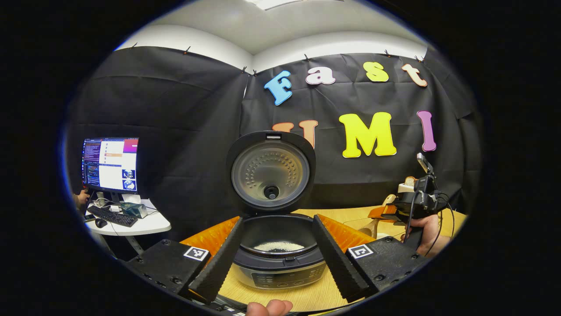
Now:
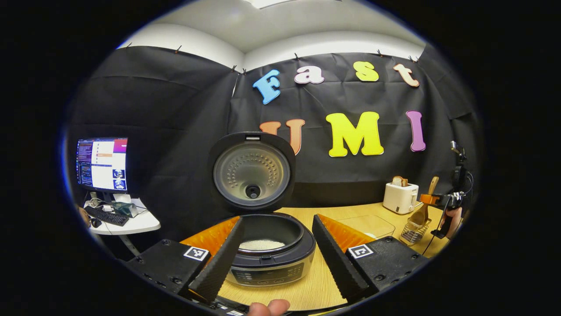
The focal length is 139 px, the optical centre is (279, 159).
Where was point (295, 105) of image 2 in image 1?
[308, 106]
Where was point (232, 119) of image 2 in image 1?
[245, 120]
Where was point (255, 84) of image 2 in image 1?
[266, 85]
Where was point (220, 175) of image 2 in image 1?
[238, 175]
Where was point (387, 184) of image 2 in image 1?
[400, 185]
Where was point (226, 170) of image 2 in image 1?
[244, 170]
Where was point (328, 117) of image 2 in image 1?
[341, 118]
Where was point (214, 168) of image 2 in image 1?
[232, 168]
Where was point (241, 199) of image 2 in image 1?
[259, 200]
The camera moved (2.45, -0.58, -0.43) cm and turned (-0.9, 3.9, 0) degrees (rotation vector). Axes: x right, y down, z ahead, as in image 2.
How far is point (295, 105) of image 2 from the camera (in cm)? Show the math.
In image 1: (308, 106)
Lens distortion: too large to triangulate
Depth by eye ≈ 83.0 cm
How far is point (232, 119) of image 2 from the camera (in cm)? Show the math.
In image 1: (245, 120)
Lens distortion: too large to triangulate
Depth by eye ≈ 98.0 cm
